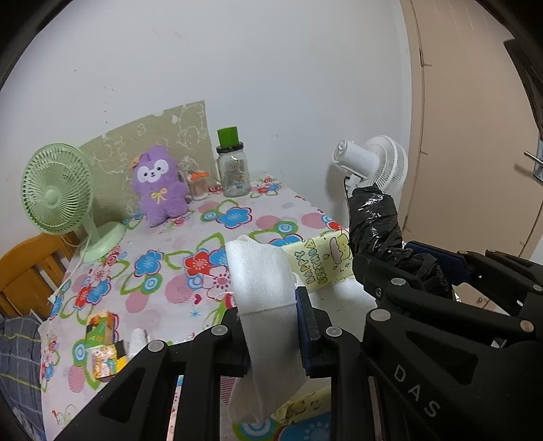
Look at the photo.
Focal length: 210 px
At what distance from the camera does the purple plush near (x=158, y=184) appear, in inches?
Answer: 18
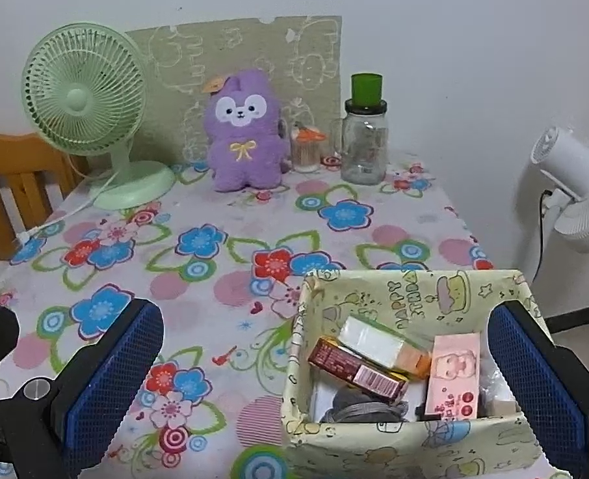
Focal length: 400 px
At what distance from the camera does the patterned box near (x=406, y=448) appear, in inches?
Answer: 8
